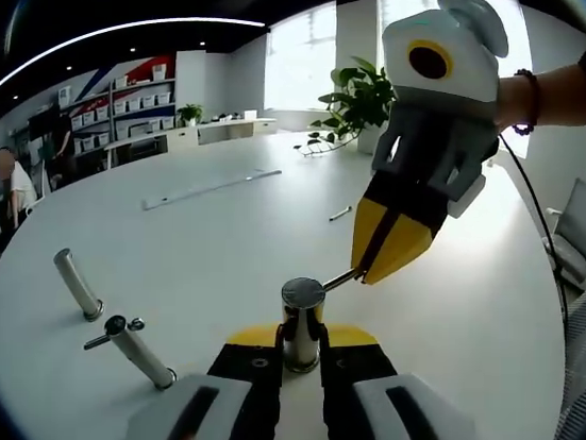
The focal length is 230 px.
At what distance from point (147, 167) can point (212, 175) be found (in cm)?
32.7

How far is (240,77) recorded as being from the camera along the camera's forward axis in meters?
4.308

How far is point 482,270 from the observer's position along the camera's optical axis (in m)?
0.191

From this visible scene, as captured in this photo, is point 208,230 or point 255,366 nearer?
point 255,366

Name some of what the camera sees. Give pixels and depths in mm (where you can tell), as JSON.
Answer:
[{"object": "cotter pin", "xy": [336, 278]}, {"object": "held pin", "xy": [304, 322], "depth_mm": 97}]

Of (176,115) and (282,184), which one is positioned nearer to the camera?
(282,184)

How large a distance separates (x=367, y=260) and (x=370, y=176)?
0.395 metres

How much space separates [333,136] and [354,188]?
0.266 metres

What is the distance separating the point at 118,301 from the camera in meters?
0.151

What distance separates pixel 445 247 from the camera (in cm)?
23.6

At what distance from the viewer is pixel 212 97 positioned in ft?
15.186

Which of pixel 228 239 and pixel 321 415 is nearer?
pixel 321 415

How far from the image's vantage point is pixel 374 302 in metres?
0.169

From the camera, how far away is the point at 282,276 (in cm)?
19.7

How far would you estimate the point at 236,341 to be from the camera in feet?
0.269

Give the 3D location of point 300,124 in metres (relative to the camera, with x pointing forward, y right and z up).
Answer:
(3.374, 0.116, 1.520)

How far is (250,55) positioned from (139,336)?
525.8 cm

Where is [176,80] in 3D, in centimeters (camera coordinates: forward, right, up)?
(387.0, -265.3, 317.9)
